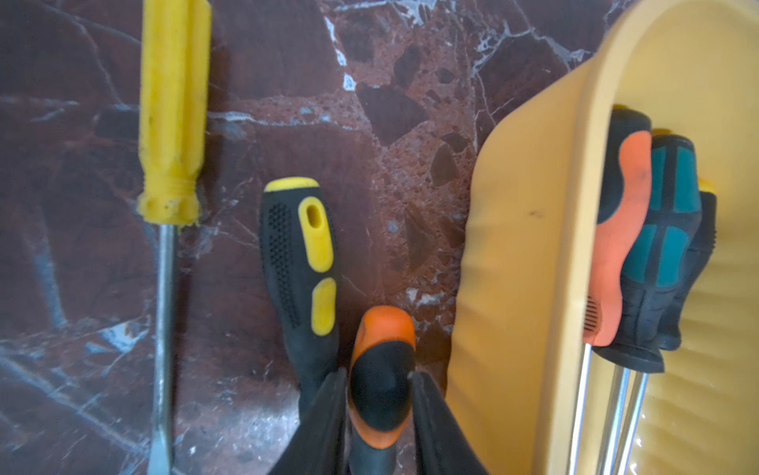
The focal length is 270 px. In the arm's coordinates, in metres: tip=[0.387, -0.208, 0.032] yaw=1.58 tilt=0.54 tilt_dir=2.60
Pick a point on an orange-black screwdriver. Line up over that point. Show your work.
Orange-black screwdriver: pixel (384, 329)
Where the gripper would land: (377, 386)
Offset right in the picture ≈ 0.003 m
Offset up in the picture ≈ 0.018 m
Picture right, in the arm's axes = (cos(yaw), sin(yaw)) = (cos(1.58), sin(1.58)) = (-0.009, 1.000)
Picture up, in the arm's axes = (-sin(yaw), cos(yaw)) = (-1.000, -0.009)
Move = offset right · picture right + offset up · picture up = 0.003 · (-0.009, 1.000) + 0.018 · (-1.000, -0.009) = (-0.018, 0.003) m
New position = tip + move = (0.387, -0.208) + (-0.018, 0.003) = (0.369, -0.205) m
Distance to move = √((-0.018)² + 0.003²) = 0.018 m
Lined up already (within 0.02 m)? 0.018 < 0.02, so yes
